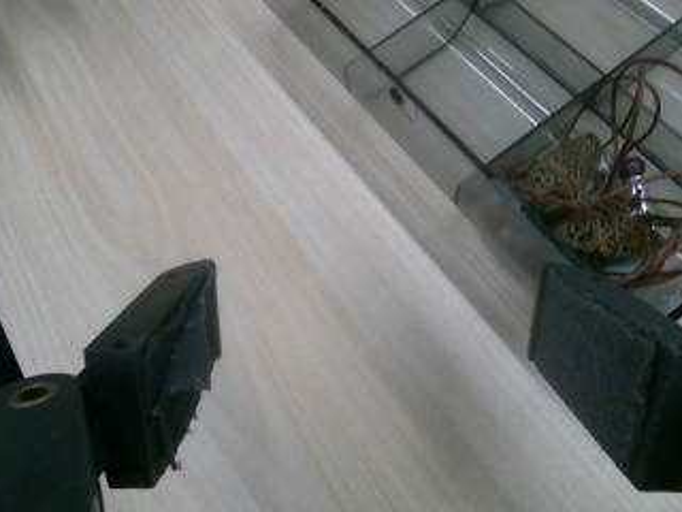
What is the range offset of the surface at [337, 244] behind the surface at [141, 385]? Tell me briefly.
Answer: That's about 0.103 metres.
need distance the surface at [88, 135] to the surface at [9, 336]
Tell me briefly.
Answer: Best guess: 0.087 metres.
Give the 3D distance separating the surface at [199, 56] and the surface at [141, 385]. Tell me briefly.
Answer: Around 0.176 metres, point to point.
